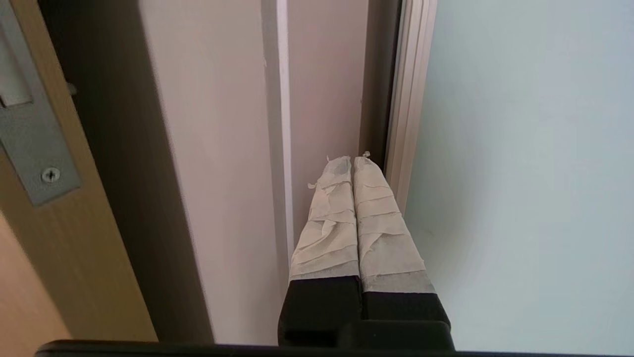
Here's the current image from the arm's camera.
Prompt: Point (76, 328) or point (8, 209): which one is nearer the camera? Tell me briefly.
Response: It's point (8, 209).

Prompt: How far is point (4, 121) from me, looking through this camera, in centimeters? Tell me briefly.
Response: Roughly 15 centimeters.

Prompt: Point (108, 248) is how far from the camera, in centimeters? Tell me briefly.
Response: 21 centimeters from the camera.

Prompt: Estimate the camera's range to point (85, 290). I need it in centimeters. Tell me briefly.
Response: Its depth is about 20 centimeters.

